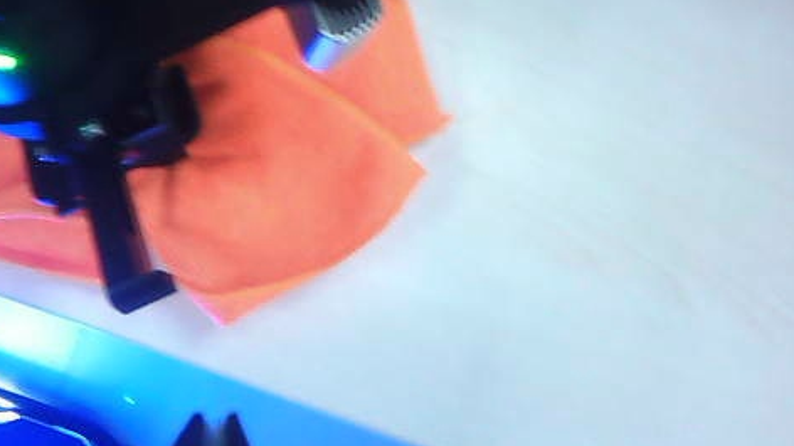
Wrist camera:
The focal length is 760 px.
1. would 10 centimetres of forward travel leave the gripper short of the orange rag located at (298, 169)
Yes
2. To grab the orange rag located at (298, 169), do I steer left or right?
Right
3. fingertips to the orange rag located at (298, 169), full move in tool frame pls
1.1 centimetres right, 10.1 centimetres down, 20.1 centimetres forward
